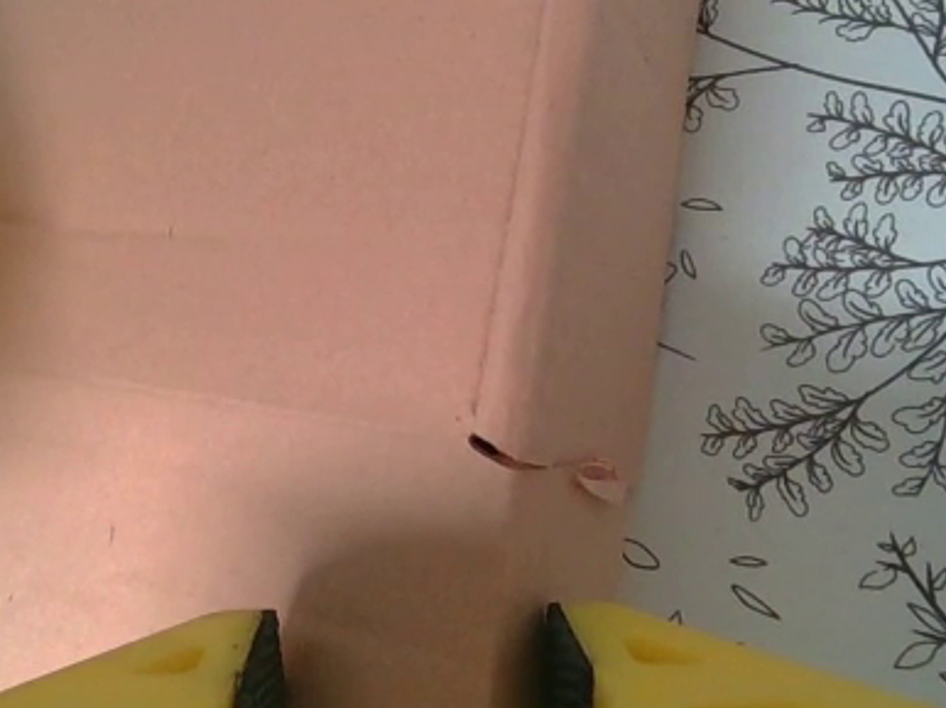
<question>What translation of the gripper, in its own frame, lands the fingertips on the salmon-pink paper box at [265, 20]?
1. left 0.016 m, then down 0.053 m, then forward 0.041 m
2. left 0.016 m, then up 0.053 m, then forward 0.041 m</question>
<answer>2</answer>
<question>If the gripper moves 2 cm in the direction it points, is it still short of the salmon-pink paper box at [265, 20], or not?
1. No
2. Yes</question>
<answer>2</answer>
